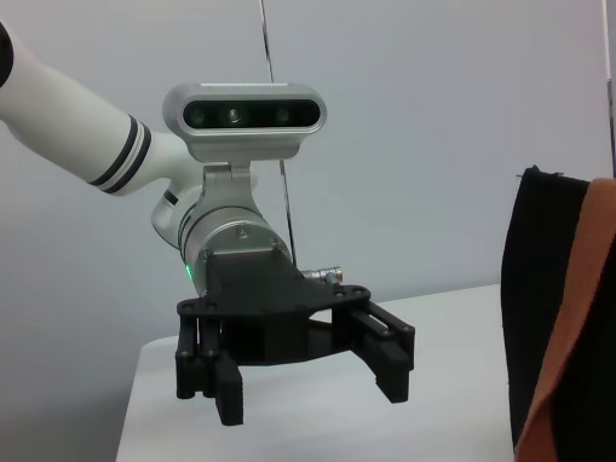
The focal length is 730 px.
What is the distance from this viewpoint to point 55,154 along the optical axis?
52.9cm

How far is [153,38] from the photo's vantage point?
2.660 feet

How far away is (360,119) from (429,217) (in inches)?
5.78

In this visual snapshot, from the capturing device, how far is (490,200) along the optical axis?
900 mm

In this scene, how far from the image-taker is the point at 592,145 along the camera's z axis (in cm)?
90.7

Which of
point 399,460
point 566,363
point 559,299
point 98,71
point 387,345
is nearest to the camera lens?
point 566,363

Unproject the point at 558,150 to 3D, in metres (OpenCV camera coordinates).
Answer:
(0.305, -0.098, 0.902)

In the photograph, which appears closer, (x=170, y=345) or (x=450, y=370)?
(x=450, y=370)

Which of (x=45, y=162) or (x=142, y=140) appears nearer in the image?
(x=142, y=140)

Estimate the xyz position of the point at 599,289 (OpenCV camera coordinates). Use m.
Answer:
(0.111, 0.022, 0.285)

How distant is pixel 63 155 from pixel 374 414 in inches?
12.32

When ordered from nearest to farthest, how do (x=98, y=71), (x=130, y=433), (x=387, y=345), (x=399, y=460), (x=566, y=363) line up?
(x=566, y=363)
(x=387, y=345)
(x=399, y=460)
(x=130, y=433)
(x=98, y=71)

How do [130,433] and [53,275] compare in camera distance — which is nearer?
[130,433]

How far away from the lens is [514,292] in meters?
0.355

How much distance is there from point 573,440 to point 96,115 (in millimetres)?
397

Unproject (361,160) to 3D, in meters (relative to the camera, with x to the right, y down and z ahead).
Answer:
(0.063, -0.084, 0.868)

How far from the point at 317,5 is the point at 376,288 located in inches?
13.45

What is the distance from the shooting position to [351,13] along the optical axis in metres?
0.837

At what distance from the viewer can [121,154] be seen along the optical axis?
0.552m

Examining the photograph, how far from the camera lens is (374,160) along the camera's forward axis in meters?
0.870

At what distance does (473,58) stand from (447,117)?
75 mm

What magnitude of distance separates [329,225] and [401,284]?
0.382ft

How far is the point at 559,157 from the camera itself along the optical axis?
2.964 ft
